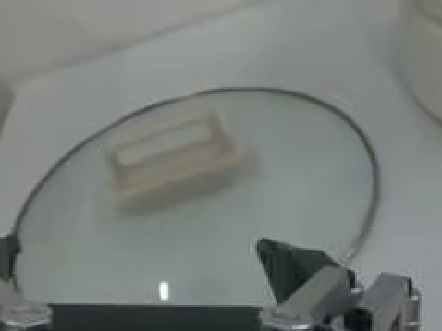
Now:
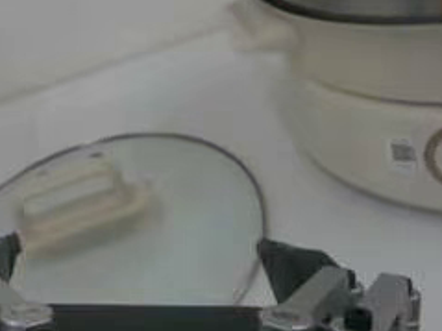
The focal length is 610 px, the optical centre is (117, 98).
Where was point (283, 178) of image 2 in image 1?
[396, 133]
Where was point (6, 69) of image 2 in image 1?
[92, 25]
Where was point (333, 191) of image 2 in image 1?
out of view
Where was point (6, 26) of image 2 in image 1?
out of view
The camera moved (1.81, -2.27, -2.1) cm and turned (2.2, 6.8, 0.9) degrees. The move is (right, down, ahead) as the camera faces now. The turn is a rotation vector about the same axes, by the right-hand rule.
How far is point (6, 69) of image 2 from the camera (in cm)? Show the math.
Match in image 1: (92, 25)
Lens distortion: small
Without the rotation = (92, 25) rotated by (-2.2, -6.8, -0.9) degrees = (18, 49)
Shift in y = 49 - 69 = -20 px
Pixels from centre = 49 - 98 = -49 px
Depth = (focal length · move down - pixels from centre · move ahead) / shift = (610 · (-2.27) - (-49) · (-2.1)) / (-20) = (-1384.7 - 102.9) / (-20) = -1487.6 / (-20) = 74.4 cm
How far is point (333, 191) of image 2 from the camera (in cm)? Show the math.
Match in image 1: out of view, so can't triangulate
Depth ≈ 44.7 cm
